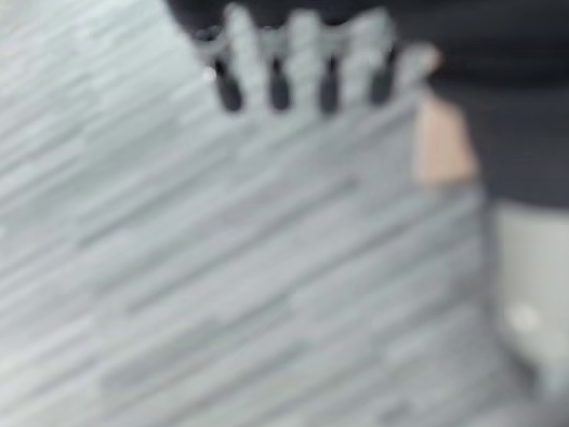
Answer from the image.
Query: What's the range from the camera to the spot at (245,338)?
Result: 47.0 cm
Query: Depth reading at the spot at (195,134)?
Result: 72.8 cm
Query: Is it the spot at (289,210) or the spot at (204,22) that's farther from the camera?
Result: the spot at (289,210)
